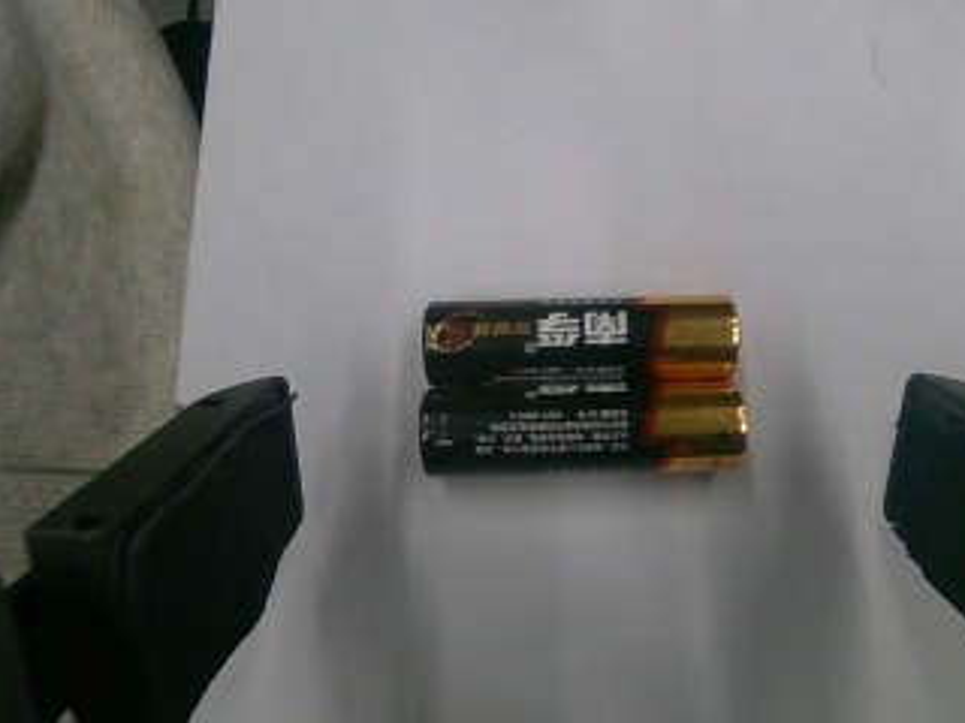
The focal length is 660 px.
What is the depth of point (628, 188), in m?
0.122
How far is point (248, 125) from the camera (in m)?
0.129
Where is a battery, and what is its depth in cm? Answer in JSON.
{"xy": [595, 426], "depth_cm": 9.8}
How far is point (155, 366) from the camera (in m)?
0.155
